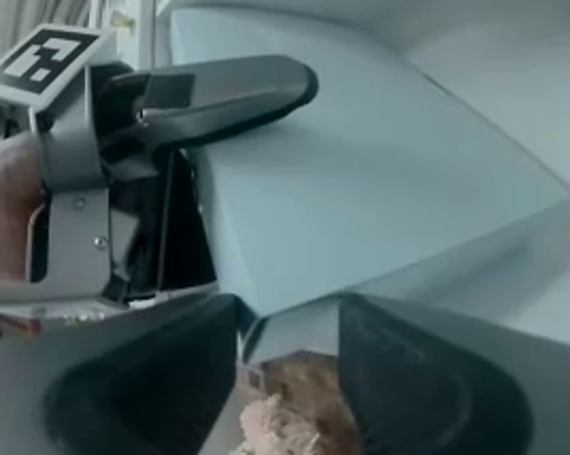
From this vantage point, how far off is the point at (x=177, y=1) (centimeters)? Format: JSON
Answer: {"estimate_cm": 27.0}
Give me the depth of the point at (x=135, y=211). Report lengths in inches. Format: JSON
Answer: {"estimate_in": 6.1}
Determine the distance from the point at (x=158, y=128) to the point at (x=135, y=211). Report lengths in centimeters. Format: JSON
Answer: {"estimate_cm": 4.6}
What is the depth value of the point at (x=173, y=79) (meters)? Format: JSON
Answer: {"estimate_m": 0.131}
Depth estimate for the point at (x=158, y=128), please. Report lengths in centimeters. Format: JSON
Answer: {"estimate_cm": 13.3}
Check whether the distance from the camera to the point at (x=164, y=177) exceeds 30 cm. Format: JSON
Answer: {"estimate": false}
